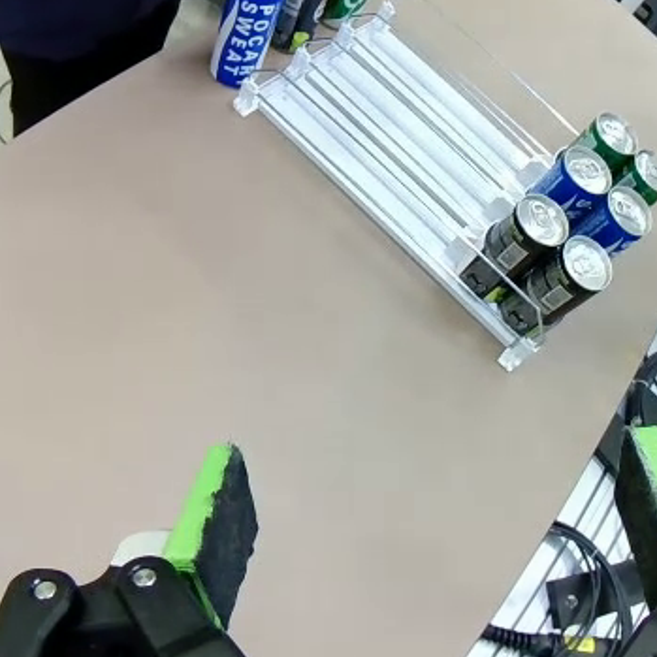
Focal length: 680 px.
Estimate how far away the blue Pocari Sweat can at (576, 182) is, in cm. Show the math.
Physical span: about 5.9 cm
Opposite edges: (553, 164), (603, 204)
Apparent span = sqrt((603 - 553)^2 + (204 - 164)^2) = 64 px
Distance from the camera = focal length * physical span / apparent span = 680 * 5.9 / 64 = 62.7 cm
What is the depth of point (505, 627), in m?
0.67
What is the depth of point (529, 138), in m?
0.79
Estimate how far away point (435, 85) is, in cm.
77.3
